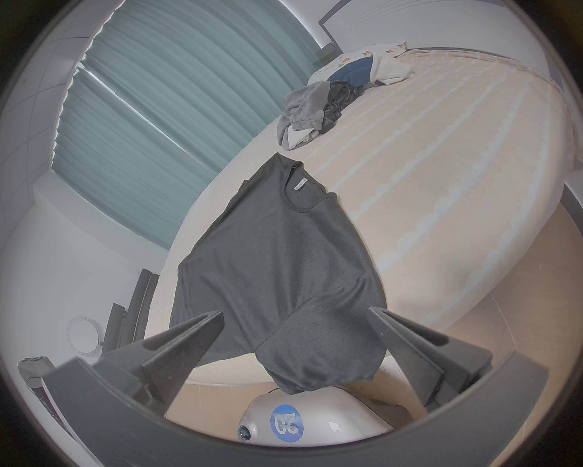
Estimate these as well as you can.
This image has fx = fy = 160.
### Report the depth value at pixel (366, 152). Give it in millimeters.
It's about 245 millimeters away.

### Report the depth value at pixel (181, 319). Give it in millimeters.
It's about 358 millimeters away.

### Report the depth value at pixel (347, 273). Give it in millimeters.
It's about 164 millimeters away.

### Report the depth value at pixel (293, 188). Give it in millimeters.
It's about 321 millimeters away.

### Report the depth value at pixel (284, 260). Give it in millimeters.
It's about 233 millimeters away.

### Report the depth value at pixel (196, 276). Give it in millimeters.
It's about 422 millimeters away.

